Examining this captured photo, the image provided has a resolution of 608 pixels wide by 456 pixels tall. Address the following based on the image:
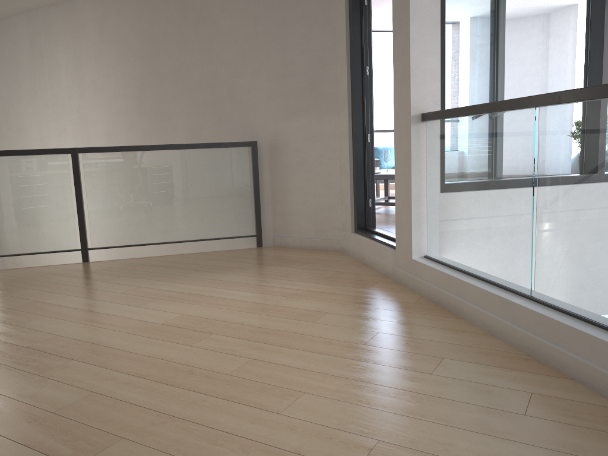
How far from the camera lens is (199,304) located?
3207 millimetres

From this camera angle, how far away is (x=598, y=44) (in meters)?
3.57

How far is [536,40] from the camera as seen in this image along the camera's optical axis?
3.53m

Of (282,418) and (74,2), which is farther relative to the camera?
(74,2)

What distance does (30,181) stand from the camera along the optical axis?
4476 millimetres

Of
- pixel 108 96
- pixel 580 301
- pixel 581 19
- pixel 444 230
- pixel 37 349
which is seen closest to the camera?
pixel 580 301

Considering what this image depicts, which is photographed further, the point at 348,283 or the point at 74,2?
the point at 74,2

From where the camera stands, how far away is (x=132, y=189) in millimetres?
4689

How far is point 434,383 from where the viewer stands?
203 cm

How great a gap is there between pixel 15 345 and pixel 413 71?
2654mm

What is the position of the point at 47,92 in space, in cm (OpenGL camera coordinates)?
(-315, 166, -645)

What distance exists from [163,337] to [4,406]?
81 centimetres

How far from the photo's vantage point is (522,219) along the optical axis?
240 centimetres

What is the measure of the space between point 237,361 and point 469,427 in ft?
3.40

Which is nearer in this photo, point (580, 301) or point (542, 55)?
point (580, 301)

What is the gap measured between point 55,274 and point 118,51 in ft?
9.06

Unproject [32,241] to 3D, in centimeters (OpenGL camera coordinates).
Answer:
(-234, -12, -454)

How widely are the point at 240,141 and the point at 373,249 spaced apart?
188cm

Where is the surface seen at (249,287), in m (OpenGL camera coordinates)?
(-0.37, -0.40, -3.58)

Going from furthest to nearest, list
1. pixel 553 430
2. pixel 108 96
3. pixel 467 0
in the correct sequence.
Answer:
pixel 108 96 > pixel 467 0 > pixel 553 430

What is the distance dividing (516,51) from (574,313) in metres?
2.08

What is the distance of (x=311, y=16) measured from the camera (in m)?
4.51

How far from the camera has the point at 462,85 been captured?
344 cm
